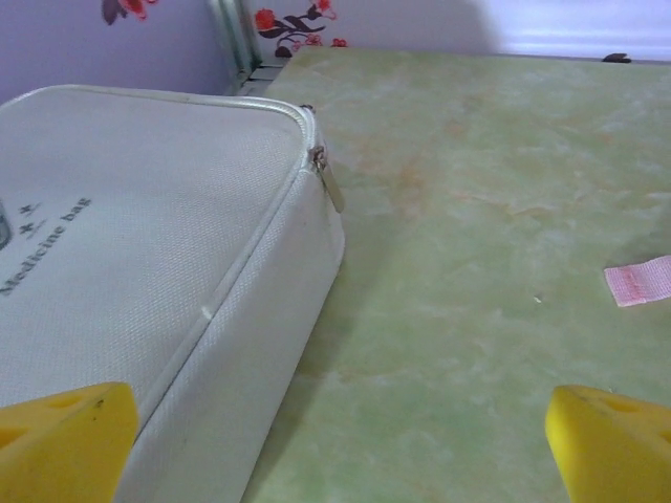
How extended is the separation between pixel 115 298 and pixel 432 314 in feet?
0.544

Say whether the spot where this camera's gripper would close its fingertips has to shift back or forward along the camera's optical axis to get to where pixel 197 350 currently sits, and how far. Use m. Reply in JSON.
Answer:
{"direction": "forward", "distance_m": 0.046}

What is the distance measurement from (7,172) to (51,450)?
7.73 inches

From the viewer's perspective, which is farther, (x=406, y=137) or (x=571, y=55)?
(x=571, y=55)

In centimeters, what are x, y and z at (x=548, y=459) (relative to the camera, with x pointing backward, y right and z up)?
(-18.8, 9.8, -9.6)

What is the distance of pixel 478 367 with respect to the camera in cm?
21.9

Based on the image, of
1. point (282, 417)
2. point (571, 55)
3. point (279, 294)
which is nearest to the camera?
point (279, 294)

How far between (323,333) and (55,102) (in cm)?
22.0

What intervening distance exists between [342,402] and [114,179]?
158 millimetres

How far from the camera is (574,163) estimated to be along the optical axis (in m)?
0.310

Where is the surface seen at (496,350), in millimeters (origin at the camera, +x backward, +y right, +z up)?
(-224, 88, -54)

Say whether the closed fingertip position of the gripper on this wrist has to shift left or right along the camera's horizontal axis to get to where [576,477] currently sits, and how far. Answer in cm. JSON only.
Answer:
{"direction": "right", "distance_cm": 4.8}

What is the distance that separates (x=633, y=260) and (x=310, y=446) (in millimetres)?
221

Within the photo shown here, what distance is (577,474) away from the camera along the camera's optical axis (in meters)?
0.084

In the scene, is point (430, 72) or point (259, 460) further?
point (430, 72)

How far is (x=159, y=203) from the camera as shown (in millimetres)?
183

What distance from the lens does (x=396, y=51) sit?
0.448 metres

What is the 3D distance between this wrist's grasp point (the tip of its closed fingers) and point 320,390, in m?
0.132

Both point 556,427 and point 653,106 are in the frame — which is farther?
point 653,106

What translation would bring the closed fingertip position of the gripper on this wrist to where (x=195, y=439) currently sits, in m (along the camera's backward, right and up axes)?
(-0.046, -0.049, -0.035)

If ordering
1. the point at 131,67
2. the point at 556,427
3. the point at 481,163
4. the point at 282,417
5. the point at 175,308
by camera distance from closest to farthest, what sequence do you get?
the point at 556,427 → the point at 175,308 → the point at 282,417 → the point at 481,163 → the point at 131,67

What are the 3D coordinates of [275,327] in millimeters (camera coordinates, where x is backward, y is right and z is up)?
(-186, -27, -34)

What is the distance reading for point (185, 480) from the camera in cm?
14.0

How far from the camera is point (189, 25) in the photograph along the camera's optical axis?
0.422 m

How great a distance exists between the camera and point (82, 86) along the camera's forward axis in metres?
0.266

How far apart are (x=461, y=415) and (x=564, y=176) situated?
20.0cm

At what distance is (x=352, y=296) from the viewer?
256mm
